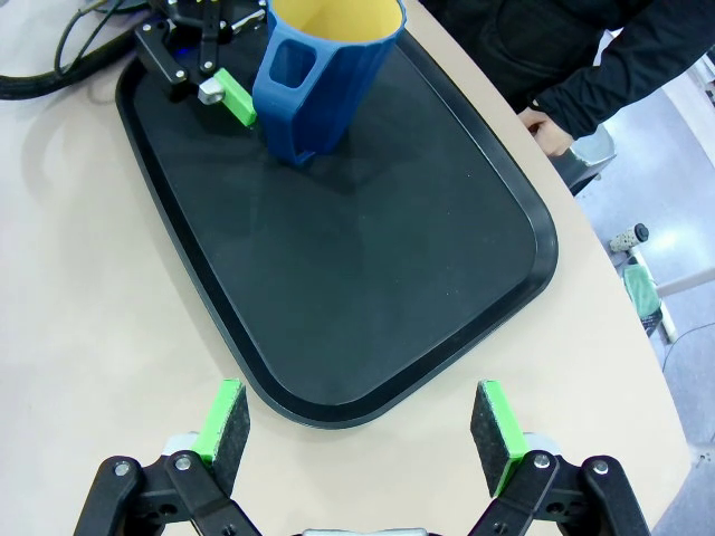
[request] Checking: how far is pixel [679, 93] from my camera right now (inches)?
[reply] I'd say 85.4 in.
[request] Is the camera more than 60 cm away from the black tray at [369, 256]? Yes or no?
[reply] no
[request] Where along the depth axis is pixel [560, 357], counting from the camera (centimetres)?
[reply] I'd estimate 29.3 cm.
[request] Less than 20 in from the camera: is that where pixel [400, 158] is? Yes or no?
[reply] yes
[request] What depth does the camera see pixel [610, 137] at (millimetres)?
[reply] 1115 mm or so.
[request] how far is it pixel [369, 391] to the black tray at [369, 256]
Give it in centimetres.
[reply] Looks like 9.1 cm.
